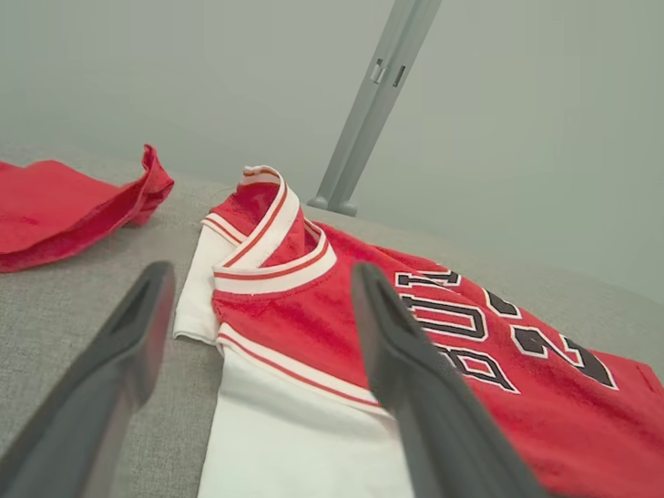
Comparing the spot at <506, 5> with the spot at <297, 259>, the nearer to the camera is the spot at <297, 259>.
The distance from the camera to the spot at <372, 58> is 65.9 cm.
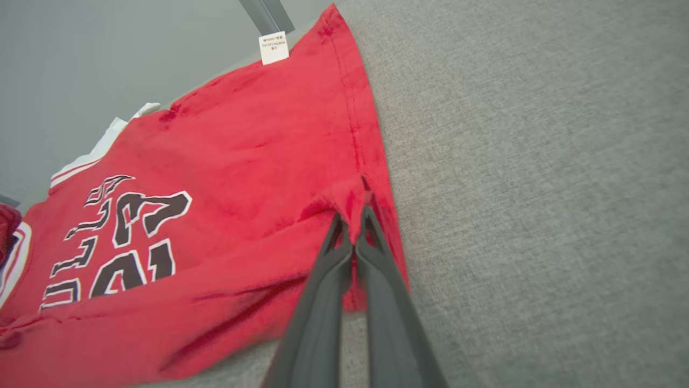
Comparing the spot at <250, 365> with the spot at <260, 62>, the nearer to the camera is the spot at <250, 365>.
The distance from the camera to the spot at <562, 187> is 10.7 cm.
